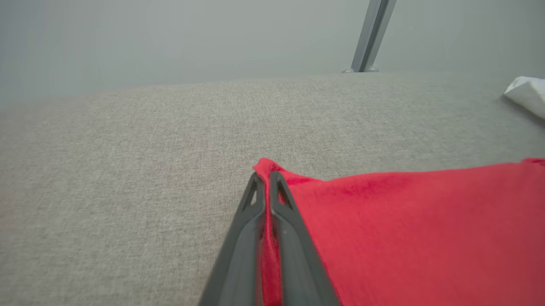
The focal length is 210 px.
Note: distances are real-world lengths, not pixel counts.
The segment joining the point at (85, 134) and the point at (220, 73) has a length of 341 mm.
Comparing the point at (164, 218) with the point at (220, 73), the object at greater depth is the point at (220, 73).
Relative to the camera, the point at (192, 103) sits at a depth of 212 mm.
